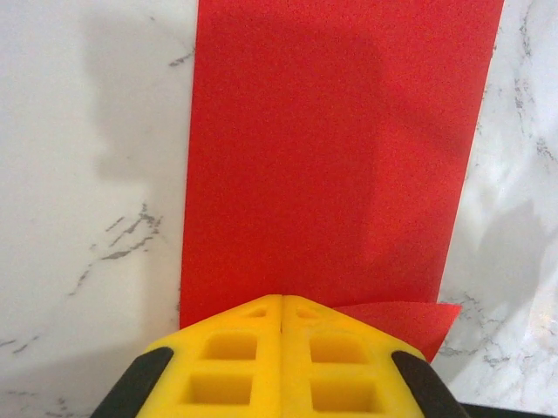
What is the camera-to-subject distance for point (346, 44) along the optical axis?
8.6cm

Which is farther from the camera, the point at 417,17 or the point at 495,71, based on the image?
the point at 495,71

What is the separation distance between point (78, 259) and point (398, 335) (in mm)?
100

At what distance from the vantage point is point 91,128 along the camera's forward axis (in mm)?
62

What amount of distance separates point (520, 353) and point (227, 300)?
190 millimetres

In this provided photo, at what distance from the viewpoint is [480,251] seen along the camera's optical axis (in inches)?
5.60

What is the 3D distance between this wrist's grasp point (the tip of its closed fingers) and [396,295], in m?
0.045

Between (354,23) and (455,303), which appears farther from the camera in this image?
(455,303)

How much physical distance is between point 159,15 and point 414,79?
2.88 inches

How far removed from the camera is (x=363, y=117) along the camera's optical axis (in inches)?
3.69

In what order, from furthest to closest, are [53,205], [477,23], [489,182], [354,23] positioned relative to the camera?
[489,182] → [477,23] → [354,23] → [53,205]

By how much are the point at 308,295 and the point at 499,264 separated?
0.354 feet

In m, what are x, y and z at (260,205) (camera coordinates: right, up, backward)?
(-0.004, 0.000, -0.083)

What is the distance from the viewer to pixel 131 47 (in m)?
0.062

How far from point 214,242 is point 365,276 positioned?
52mm

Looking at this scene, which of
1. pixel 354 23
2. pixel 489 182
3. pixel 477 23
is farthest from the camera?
pixel 489 182

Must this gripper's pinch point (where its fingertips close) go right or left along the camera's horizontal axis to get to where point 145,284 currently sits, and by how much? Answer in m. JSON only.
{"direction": "left", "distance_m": 0.029}

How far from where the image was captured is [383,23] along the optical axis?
0.091 meters

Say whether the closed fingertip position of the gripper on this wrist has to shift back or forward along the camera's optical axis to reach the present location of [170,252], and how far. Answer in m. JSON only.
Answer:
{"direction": "back", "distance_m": 0.021}

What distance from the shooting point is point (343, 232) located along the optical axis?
0.099 m

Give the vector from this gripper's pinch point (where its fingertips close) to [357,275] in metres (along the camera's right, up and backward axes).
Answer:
(0.023, 0.009, -0.010)

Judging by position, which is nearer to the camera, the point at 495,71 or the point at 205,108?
the point at 205,108

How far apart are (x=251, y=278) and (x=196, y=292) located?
0.014 m

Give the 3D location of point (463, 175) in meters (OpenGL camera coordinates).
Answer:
(0.067, 0.012, -0.123)

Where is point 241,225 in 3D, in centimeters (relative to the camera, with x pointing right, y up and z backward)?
(-0.9, -0.4, -8.2)

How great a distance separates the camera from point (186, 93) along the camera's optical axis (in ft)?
0.227

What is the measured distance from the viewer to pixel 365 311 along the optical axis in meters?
0.108
